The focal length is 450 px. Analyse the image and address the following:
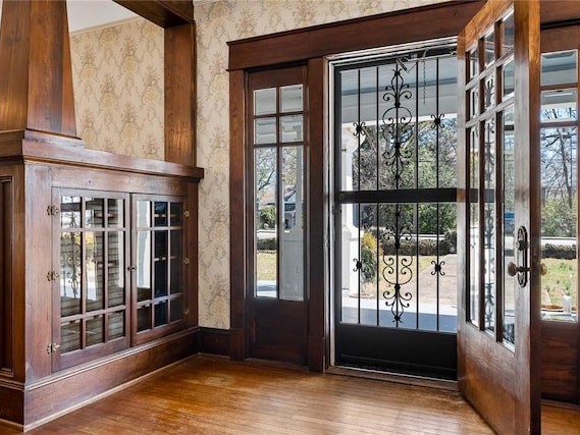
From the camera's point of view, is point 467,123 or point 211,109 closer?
point 467,123

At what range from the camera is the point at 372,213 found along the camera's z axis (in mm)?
3360

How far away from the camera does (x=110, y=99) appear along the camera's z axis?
13.7ft

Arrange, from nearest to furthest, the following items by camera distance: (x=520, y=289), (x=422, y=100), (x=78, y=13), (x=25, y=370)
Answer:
(x=520, y=289)
(x=25, y=370)
(x=422, y=100)
(x=78, y=13)

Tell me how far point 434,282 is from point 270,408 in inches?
55.5

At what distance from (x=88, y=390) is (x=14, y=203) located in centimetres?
117

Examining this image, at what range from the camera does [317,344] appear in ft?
10.6

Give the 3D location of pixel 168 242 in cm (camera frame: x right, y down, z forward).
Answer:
(-92, 19, 346)

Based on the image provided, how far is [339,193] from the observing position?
337 cm

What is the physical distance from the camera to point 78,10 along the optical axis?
13.6 ft

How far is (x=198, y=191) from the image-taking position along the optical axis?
12.2 ft

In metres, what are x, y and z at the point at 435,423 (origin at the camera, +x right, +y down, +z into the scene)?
(0.78, 1.10, 2.42)

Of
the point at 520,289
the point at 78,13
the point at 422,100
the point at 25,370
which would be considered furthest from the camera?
the point at 78,13

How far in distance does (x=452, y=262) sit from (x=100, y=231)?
2354 mm

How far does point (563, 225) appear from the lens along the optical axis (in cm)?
265

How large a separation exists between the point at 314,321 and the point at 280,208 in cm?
88

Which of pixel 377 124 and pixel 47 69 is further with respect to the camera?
pixel 377 124

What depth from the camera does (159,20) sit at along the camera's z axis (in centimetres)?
362

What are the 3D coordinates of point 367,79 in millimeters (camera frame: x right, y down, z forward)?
(575, -1020, 3355)

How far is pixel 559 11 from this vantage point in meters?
2.57

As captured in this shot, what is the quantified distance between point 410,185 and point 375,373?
134cm

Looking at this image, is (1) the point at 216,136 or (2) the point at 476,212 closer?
(2) the point at 476,212

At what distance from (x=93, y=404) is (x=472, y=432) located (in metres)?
2.12
